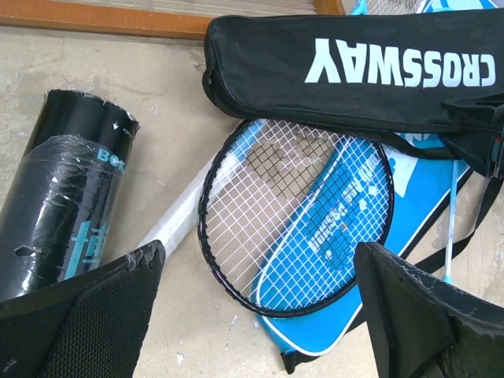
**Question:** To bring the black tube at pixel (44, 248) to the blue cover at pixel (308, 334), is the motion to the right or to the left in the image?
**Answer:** right

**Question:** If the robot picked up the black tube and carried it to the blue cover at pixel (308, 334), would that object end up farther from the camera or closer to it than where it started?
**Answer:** farther

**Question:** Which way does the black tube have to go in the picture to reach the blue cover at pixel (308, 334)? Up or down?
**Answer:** down

